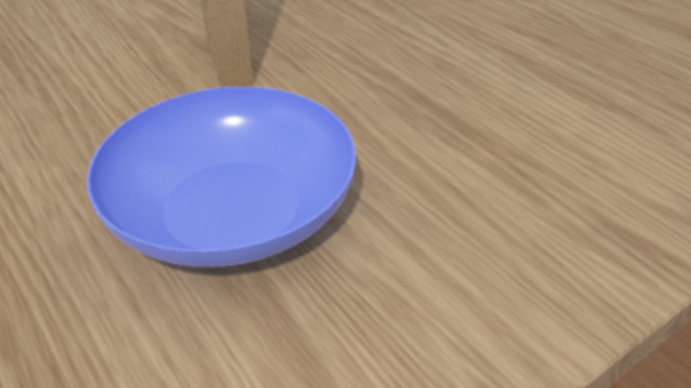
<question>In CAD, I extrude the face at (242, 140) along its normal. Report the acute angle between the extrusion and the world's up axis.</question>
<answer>32 degrees</answer>
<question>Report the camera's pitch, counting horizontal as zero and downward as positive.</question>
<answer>41 degrees</answer>
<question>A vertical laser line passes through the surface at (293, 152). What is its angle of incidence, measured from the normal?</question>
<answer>33 degrees</answer>
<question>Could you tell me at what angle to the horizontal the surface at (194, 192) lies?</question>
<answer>0 degrees</answer>
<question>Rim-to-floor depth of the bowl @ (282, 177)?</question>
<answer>1.7 inches</answer>
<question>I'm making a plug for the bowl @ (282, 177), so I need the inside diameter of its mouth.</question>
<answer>6.8 inches</answer>
